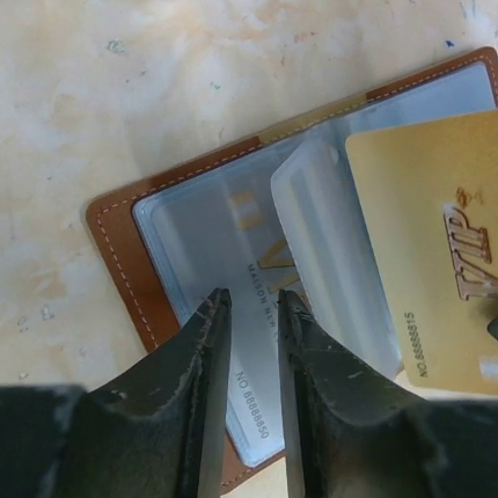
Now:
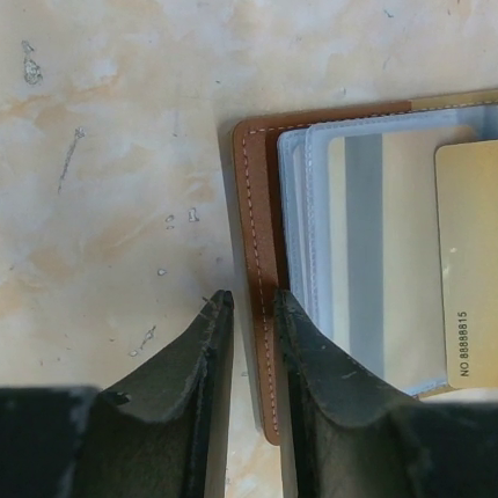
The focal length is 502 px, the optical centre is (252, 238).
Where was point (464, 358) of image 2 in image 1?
hidden
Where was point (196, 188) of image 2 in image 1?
[45, 285]
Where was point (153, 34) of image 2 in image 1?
out of view
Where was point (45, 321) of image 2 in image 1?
out of view
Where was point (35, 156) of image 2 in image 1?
out of view
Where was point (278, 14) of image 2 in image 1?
[101, 103]
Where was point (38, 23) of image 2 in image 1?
out of view
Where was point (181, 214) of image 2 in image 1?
[33, 314]
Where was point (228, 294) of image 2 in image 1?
on the gripper
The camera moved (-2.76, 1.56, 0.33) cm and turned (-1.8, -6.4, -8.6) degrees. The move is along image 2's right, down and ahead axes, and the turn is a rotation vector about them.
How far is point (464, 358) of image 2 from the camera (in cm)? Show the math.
In image 1: hidden, so can't triangulate
Estimated depth ~ 17.0 cm
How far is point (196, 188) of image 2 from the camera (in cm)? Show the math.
In image 1: (45, 285)
Lens distortion: small
Without the rotation = (45, 285) rotated by (1.8, 6.4, 8.6) degrees = (105, 242)
Disparity in x = 105 - 196 = -91 px
Pixels from centre = 105 - 252 = -147 px
Depth = (focal length * move right - pixels from centre * move ahead) / disparity = (502 * (-2.76) - (-147) * 0.33) / (-91) = (-1385.52 - (-48.51)) / (-91) = -1337.01 / (-91) = 14.7 cm
